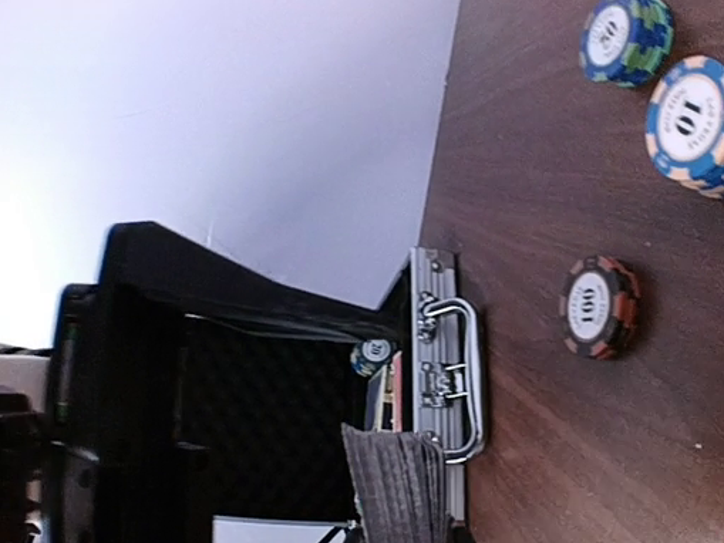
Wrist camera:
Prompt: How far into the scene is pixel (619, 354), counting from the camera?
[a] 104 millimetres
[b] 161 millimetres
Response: b

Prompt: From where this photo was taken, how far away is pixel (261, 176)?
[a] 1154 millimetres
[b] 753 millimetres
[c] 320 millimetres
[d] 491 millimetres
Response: d

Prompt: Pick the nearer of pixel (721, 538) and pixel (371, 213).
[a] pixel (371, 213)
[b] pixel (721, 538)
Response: b

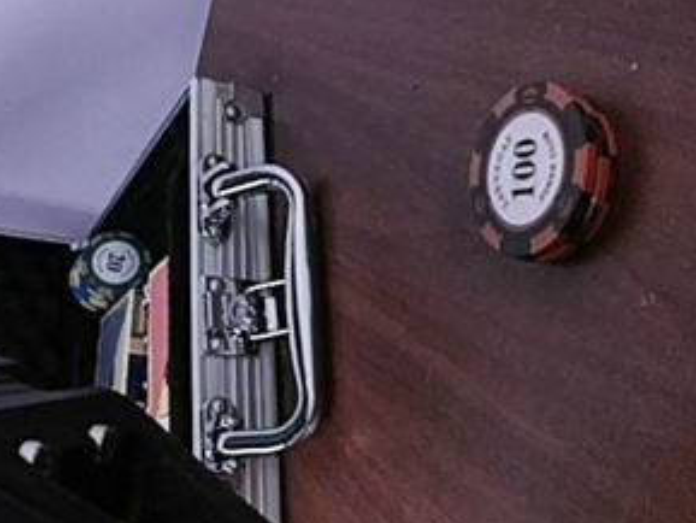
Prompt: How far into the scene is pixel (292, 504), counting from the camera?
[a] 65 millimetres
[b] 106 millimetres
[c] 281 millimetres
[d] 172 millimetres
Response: c

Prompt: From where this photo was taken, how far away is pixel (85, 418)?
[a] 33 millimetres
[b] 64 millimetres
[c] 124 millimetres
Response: c

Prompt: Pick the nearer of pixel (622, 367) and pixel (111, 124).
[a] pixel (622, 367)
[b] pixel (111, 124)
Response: a

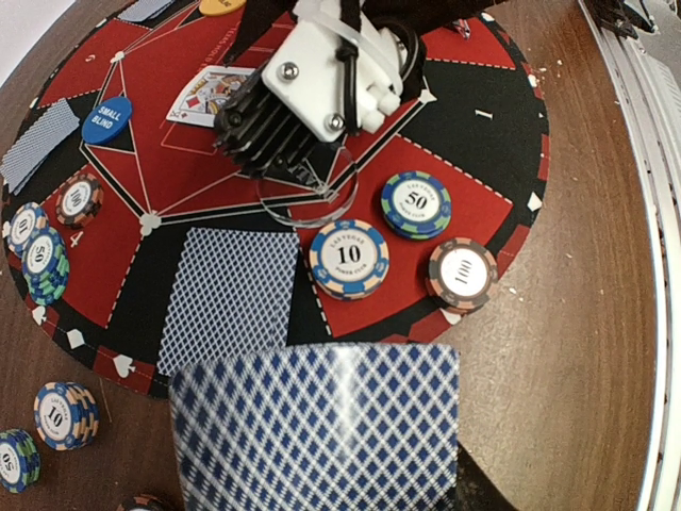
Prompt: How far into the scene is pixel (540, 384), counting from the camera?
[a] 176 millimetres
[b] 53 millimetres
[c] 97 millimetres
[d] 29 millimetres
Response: a

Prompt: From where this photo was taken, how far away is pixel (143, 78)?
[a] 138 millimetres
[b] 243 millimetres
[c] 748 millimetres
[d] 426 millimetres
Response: b

